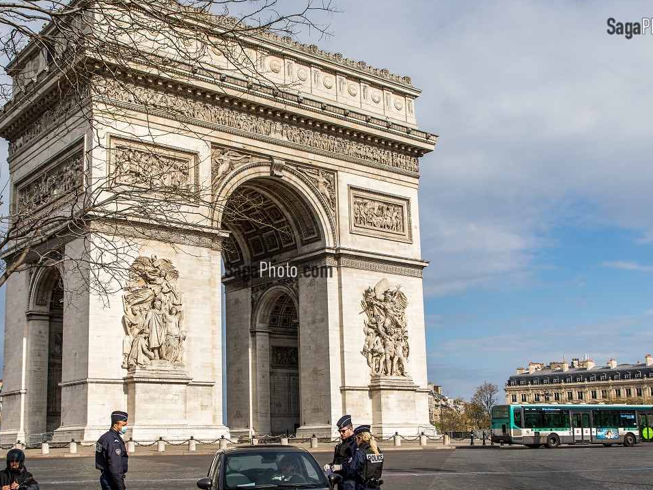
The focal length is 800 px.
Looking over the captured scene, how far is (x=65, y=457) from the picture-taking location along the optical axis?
23866 millimetres

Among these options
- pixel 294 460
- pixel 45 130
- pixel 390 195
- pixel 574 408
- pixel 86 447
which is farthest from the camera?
pixel 574 408

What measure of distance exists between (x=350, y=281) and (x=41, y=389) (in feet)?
42.3

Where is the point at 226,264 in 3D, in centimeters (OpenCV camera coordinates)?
(-489, 93, 3867)

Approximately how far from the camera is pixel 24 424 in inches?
1117

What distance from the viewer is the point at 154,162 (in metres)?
26.8

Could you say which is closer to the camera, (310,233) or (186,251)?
(186,251)

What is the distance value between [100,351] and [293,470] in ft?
61.3

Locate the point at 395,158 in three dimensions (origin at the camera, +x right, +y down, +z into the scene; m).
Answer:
(3.06, -3.88, 36.09)

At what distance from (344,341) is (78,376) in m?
11.1

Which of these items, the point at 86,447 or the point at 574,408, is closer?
the point at 86,447

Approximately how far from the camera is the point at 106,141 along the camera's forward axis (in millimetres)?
26432

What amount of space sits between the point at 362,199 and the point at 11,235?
25.0 meters

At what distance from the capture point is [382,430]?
31.9m

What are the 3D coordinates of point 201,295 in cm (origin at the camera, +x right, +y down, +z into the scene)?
(-454, 183, 2857)

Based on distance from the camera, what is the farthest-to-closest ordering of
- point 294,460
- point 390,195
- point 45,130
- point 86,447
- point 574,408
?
point 574,408, point 390,195, point 45,130, point 86,447, point 294,460

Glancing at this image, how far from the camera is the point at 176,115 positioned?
27011mm

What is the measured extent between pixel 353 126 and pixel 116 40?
26.6 m

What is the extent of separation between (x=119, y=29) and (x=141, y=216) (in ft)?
8.77

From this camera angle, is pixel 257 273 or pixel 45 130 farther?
pixel 257 273

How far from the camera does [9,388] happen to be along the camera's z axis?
96.8 ft

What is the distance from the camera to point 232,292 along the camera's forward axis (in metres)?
37.9

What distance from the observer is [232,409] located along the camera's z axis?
36.0 m
